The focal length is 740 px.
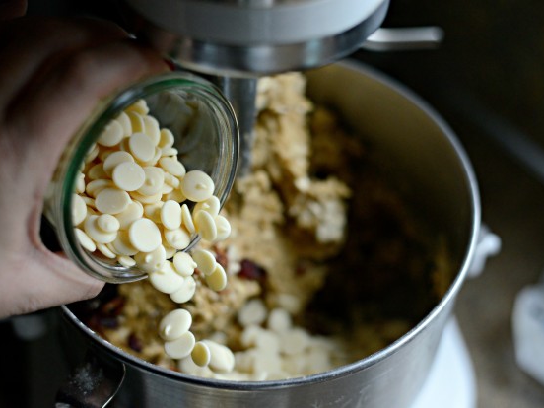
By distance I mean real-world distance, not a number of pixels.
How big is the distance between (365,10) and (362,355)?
38 cm

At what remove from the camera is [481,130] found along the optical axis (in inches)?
39.4

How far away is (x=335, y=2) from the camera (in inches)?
13.8

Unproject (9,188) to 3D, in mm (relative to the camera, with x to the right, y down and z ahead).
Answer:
(-130, -8, 367)

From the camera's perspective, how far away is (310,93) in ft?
2.33

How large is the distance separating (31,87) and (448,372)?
1.40 feet

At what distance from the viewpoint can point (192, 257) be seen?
0.48 meters

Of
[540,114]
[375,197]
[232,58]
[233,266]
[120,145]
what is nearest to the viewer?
[232,58]

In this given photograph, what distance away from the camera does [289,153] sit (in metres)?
0.64

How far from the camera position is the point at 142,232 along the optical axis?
43 cm

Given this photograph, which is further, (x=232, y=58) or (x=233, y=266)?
(x=233, y=266)

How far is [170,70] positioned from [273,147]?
0.25 m

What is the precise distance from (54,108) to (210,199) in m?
0.13

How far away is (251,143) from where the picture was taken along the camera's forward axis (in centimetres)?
58

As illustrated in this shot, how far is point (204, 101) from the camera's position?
429 millimetres

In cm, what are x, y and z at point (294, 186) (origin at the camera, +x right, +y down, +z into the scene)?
(2, -1, 64)

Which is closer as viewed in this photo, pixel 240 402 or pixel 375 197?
pixel 240 402

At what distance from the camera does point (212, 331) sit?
584mm

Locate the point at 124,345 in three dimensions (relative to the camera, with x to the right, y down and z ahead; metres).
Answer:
(-0.11, 0.10, 0.53)

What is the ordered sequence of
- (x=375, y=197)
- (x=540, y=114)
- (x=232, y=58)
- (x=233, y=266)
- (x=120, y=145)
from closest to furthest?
1. (x=232, y=58)
2. (x=120, y=145)
3. (x=233, y=266)
4. (x=375, y=197)
5. (x=540, y=114)

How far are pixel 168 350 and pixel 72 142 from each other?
0.57 ft

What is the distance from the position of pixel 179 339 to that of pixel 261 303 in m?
0.18
